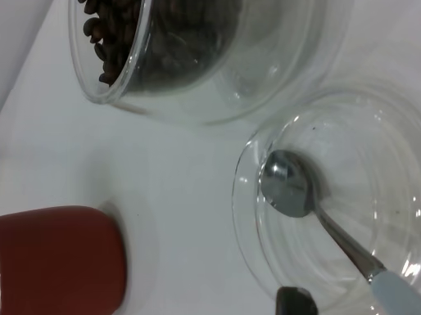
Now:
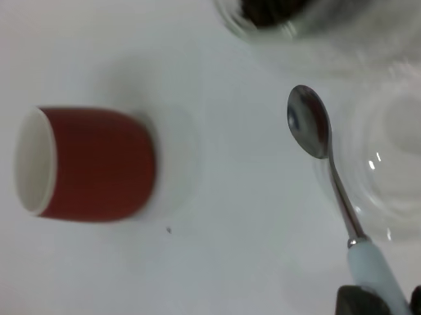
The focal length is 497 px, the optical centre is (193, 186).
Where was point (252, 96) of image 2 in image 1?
[183, 163]
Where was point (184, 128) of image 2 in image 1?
[140, 212]
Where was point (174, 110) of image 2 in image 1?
[130, 195]
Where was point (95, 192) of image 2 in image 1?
[53, 299]
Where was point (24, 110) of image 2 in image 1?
hidden
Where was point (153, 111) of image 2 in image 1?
[116, 199]
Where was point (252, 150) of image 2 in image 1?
[193, 222]
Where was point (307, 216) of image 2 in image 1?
[252, 291]
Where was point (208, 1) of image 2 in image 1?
hidden
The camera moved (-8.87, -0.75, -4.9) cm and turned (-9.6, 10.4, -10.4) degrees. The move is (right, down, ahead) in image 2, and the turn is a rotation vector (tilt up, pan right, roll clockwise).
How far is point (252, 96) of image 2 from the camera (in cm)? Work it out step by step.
Same point in image 1: (183, 163)
Lens distortion: small
Corrected for the turn = (183, 163) rotated by (9.6, -10.4, 10.4) degrees = (103, 67)
Disparity in x = 103 - 252 = -149 px
Pixels from centre = 103 - 193 = -90 px
Depth = (focal length × move right - pixels from centre × move ahead) / disparity = (497 × (-8.87) - (-90) × (-4.9)) / (-149) = (-4408.39 - 441) / (-149) = -4849.39 / (-149) = 32.5 cm
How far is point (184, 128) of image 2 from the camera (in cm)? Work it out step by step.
Same point in image 1: (140, 212)
Lens distortion: small
Corrected for the turn = (140, 212) rotated by (9.6, -10.4, 10.4) degrees = (49, 109)
Disparity in x = 49 - 184 = -135 px
Pixels from centre = 49 - 193 = -144 px
Depth = (focal length × move right - pixels from centre × move ahead) / disparity = (497 × (-8.87) - (-144) × (-4.9)) / (-135) = (-4408.39 - 705.6) / (-135) = -5113.99 / (-135) = 37.9 cm
